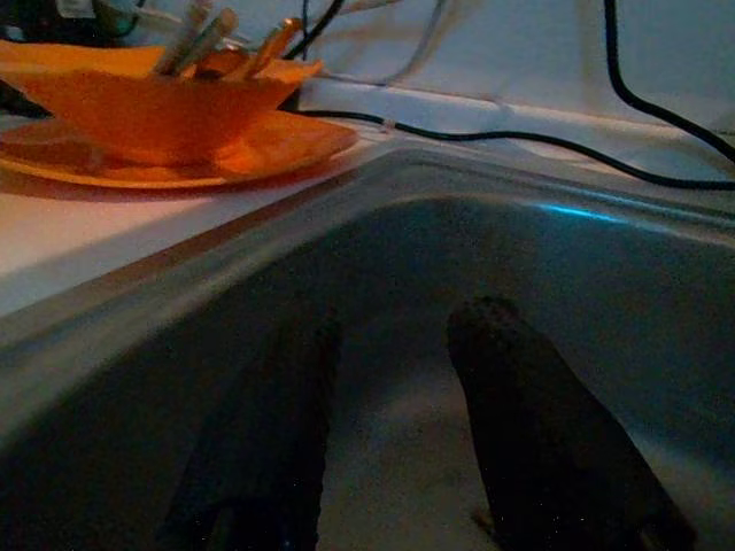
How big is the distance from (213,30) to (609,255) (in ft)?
0.82

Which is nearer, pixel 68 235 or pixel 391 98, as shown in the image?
pixel 68 235

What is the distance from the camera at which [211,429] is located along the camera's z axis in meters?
0.07

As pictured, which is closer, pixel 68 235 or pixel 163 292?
pixel 163 292

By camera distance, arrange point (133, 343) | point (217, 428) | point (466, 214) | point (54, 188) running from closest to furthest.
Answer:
point (217, 428) < point (133, 343) < point (54, 188) < point (466, 214)

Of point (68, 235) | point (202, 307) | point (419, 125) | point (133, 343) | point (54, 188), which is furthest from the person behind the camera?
point (419, 125)

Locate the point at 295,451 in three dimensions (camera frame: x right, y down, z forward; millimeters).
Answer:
(-9, 24, 62)

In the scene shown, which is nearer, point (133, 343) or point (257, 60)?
point (133, 343)

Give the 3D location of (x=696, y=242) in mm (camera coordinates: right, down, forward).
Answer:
(191, -17, 263)

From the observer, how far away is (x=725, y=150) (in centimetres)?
29.0

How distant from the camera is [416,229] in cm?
29.1

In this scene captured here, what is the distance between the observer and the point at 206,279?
0.605 feet

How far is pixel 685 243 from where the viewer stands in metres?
0.27

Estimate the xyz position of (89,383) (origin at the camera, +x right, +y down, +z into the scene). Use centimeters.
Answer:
(-8.2, 3.3, 13.6)

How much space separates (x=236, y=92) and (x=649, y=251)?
0.25 meters

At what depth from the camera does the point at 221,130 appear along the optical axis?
10.59 inches

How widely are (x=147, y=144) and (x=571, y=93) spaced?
300 mm

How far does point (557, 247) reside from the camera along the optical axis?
0.964 ft

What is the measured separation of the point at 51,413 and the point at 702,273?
0.32 m

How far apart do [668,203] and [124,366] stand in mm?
306

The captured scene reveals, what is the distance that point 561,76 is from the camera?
0.35 m

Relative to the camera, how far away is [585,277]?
0.29 m

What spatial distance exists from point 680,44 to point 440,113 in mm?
171
